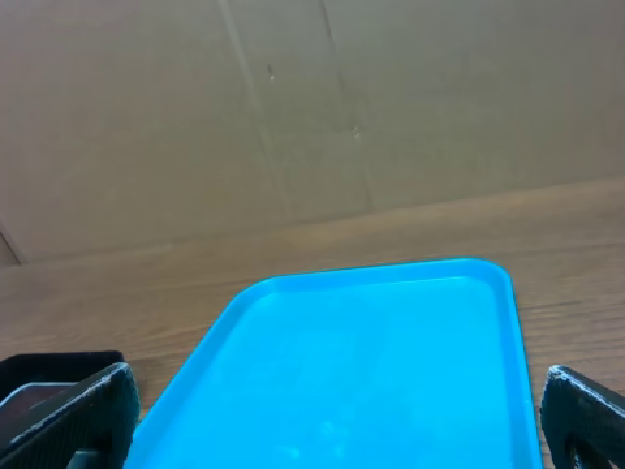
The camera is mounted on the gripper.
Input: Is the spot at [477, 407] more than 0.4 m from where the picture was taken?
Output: no
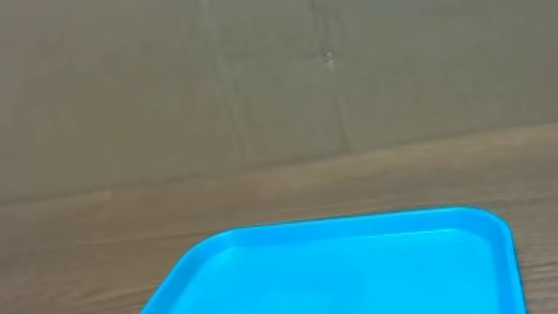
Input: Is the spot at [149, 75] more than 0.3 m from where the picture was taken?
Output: yes
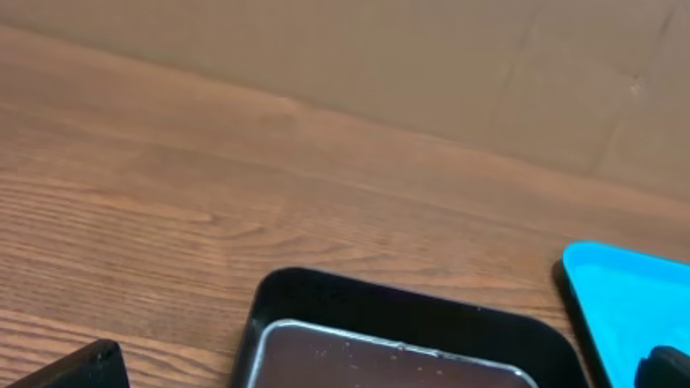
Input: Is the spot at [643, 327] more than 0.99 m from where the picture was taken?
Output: no
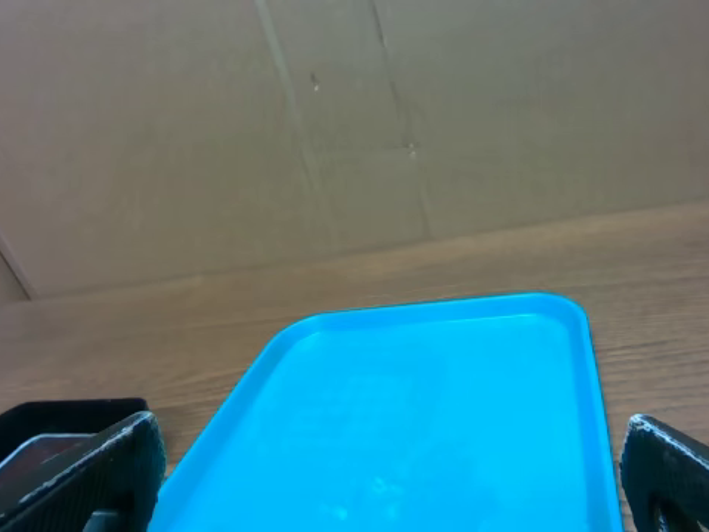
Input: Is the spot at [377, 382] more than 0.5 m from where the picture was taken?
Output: no
